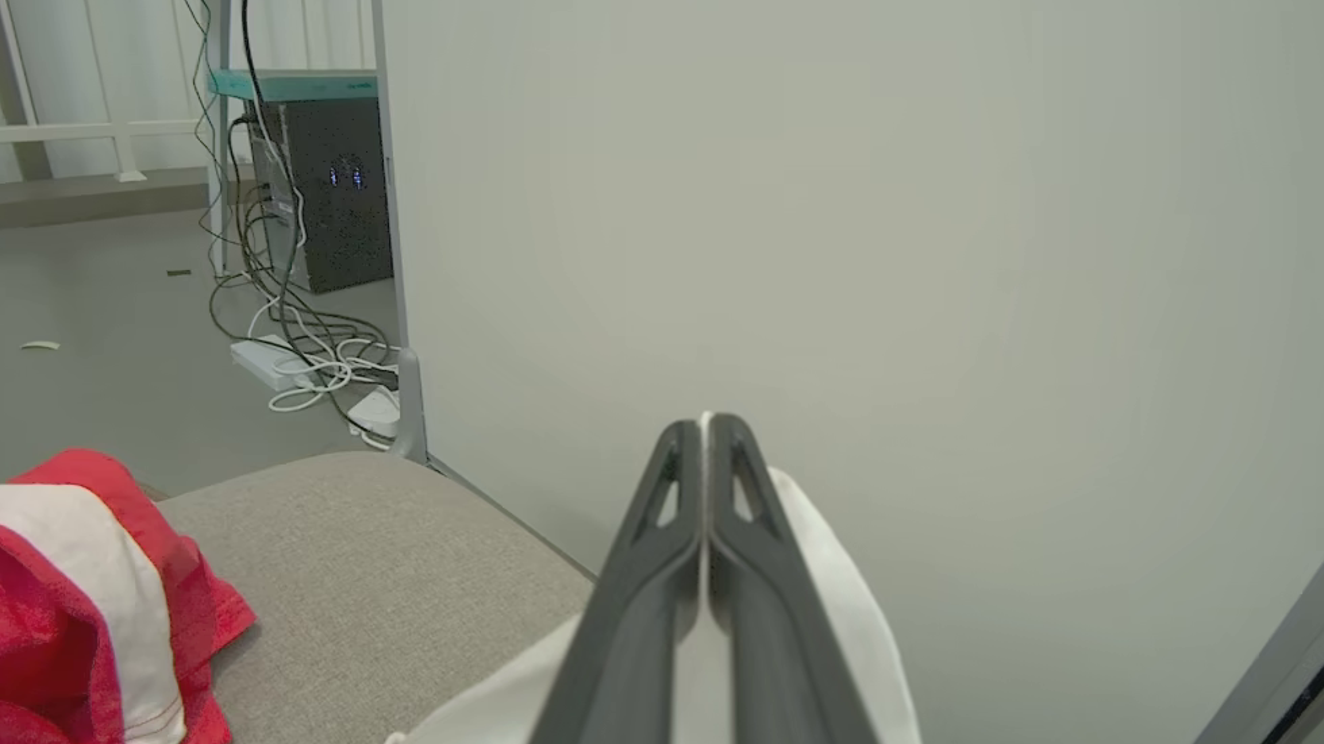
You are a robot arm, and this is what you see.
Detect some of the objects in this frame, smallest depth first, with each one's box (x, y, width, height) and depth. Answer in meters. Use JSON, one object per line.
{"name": "white power strip", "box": [231, 335, 80, 58], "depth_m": 1.324}
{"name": "teal box", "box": [209, 68, 169, 35], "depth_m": 1.519}
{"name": "black computer tower", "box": [249, 97, 144, 196], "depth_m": 1.567}

